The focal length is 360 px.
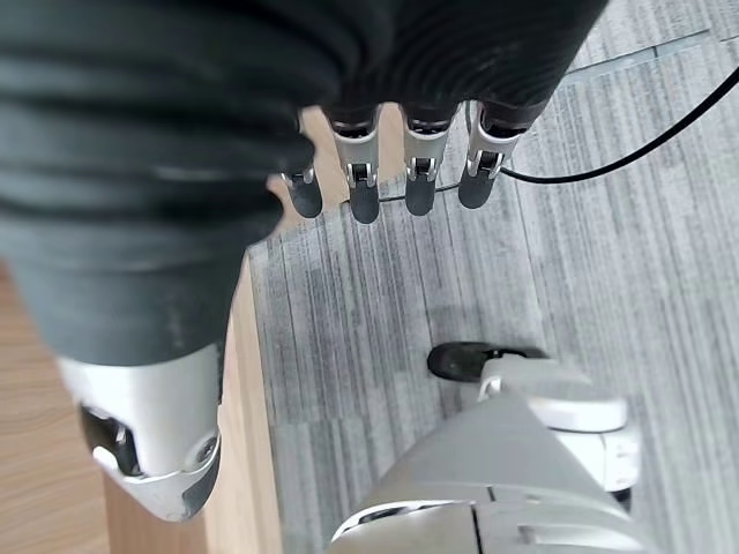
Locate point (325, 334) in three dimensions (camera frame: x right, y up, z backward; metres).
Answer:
(-0.052, -0.075, -0.683)

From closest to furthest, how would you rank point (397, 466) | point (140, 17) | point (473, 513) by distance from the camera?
1. point (140, 17)
2. point (473, 513)
3. point (397, 466)

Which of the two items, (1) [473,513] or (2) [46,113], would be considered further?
(1) [473,513]

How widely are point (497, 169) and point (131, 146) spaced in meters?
0.143

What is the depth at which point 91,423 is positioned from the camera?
0.240 ft

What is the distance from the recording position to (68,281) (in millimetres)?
49

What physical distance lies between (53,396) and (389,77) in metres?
0.834

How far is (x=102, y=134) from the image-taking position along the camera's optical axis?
1.63 inches

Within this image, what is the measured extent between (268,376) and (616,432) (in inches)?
22.55

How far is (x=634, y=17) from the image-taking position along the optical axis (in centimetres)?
57.1

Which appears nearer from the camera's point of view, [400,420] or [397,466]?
[397,466]

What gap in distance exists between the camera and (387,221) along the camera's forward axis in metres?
0.664

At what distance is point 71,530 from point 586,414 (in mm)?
824

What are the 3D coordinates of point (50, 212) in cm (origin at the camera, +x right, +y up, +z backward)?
(-3.6, 1.0, -4.4)

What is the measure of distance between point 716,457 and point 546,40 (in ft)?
2.249

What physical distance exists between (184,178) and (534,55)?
64mm

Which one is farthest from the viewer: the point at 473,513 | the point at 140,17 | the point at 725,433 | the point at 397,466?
the point at 725,433

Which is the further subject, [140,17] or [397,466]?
[397,466]

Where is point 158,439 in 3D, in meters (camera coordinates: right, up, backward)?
(-0.042, -0.031, -0.078)

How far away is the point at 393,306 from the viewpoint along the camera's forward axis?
2.120ft

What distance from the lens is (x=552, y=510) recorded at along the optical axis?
134mm

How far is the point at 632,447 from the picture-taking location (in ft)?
0.901

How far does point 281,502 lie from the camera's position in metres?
0.678
